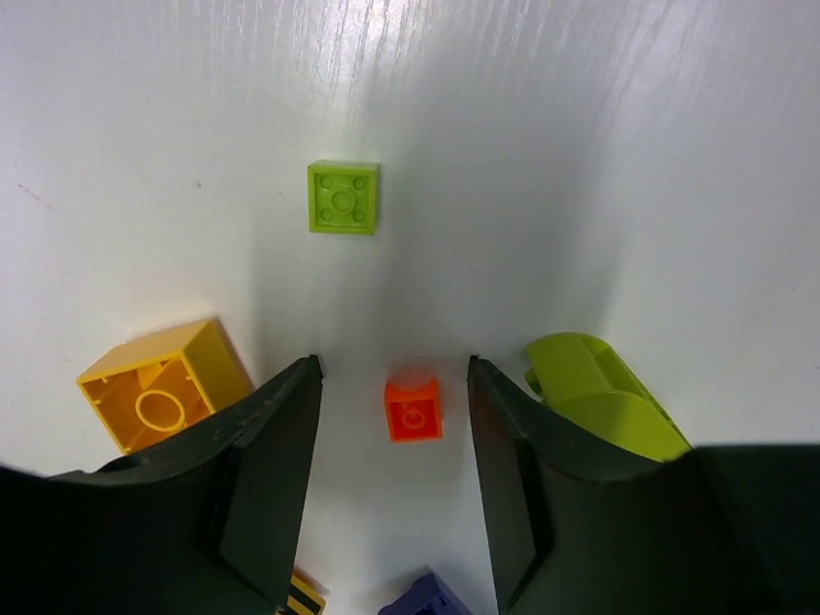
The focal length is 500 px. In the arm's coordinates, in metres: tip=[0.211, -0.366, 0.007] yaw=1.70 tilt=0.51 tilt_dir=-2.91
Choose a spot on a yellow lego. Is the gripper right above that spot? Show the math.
Yellow lego: pixel (163, 381)
Going straight down, the gripper lands at: (392, 368)
Offset right in the image ≈ -0.058 m
Offset up in the image ≈ 0.007 m (measured in the arm's xy plane; from this camera angle, the point appears below the landing spot)
Image right, in the arm's axes = (cos(yaw), sin(yaw)) = (cos(1.70), sin(1.70)) = (-0.129, 0.992)
Image up, in the arm's axes = (-sin(yaw), cos(yaw)) = (-0.992, -0.129)
Move = offset right · image right + offset up · image up = -0.058 · (-0.129, 0.992) + 0.007 · (-0.992, -0.129) = (0.001, -0.058) m
New position = tip + move = (0.211, -0.366) + (0.001, -0.058) = (0.212, -0.424) m
Length of the move = √(0.001² + (-0.058)²) = 0.058 m
Lined up (within 0.02 m)? 0.058 ≥ 0.02, so no
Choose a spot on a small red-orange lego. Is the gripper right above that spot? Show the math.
Small red-orange lego: pixel (414, 410)
Going straight down, the gripper lands at: (392, 368)
Offset right in the image ≈ 0.007 m
Offset up in the image ≈ -0.010 m
Image right, in the arm's axes = (cos(yaw), sin(yaw)) = (cos(1.70), sin(1.70)) = (-0.129, 0.992)
Image up, in the arm's axes = (-sin(yaw), cos(yaw)) = (-0.992, -0.129)
Move = offset right · image right + offset up · image up = 0.007 · (-0.129, 0.992) + (-0.010) · (-0.992, -0.129) = (0.009, 0.008) m
New position = tip + move = (0.211, -0.366) + (0.009, 0.008) = (0.220, -0.358) m
Length of the move = √(0.009² + 0.008²) = 0.012 m
Lined up (within 0.02 m)? 0.012 < 0.02, so yes
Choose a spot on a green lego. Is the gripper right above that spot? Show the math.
Green lego: pixel (342, 188)
Going straight down, the gripper lands at: (392, 368)
Offset right in the image ≈ -0.010 m
Offset up in the image ≈ 0.055 m
Image right, in the arm's axes = (cos(yaw), sin(yaw)) = (cos(1.70), sin(1.70)) = (-0.129, 0.992)
Image up, in the arm's axes = (-sin(yaw), cos(yaw)) = (-0.992, -0.129)
Move = offset right · image right + offset up · image up = -0.010 · (-0.129, 0.992) + 0.055 · (-0.992, -0.129) = (-0.053, -0.017) m
New position = tip + move = (0.211, -0.366) + (-0.053, -0.017) = (0.158, -0.383) m
Length of the move = √((-0.053)² + (-0.017)²) = 0.056 m
Lined up (within 0.02 m)? 0.056 ≥ 0.02, so no
